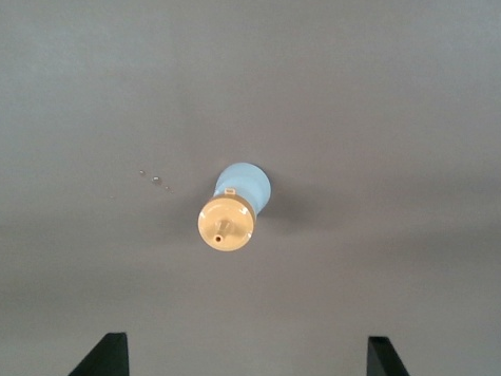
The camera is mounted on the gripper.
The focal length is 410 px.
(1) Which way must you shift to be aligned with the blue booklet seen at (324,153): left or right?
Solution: not visible
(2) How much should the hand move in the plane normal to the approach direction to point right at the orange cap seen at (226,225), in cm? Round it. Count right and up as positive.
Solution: (-4, 1)
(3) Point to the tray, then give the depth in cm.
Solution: tray not found
